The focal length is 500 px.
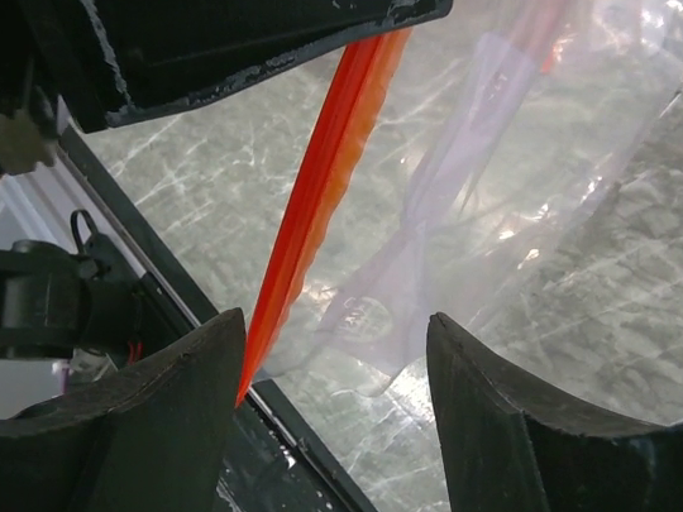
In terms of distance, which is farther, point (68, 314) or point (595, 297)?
point (68, 314)

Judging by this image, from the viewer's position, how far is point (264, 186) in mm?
453

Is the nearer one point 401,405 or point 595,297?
point 595,297

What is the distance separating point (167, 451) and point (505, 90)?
35.9 cm

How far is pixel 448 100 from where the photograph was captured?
0.393m

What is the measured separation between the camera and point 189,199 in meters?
0.489

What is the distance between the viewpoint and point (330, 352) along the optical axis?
15.52 inches

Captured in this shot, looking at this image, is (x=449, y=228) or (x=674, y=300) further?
(x=449, y=228)

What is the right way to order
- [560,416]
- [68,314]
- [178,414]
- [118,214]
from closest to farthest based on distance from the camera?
[560,416], [178,414], [68,314], [118,214]

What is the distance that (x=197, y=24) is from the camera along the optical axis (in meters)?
0.093

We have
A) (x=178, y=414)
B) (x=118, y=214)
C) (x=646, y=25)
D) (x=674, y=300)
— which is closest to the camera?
(x=178, y=414)

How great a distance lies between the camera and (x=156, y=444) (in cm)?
8.5

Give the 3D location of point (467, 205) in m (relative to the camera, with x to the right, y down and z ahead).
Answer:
(0.094, -0.038, 0.371)

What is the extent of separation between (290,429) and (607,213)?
0.284 m

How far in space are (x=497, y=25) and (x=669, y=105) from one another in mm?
140

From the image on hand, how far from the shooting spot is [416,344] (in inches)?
14.46

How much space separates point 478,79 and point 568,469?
0.378 metres

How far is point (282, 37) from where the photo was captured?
4.02 inches

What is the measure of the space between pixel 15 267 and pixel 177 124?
0.734ft

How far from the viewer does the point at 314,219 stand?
143mm

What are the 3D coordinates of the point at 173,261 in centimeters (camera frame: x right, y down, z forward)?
(-16.2, 0.5, 48.2)

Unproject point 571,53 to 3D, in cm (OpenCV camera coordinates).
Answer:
(16.8, -14.8, 35.9)

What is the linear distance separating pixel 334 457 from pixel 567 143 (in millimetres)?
287
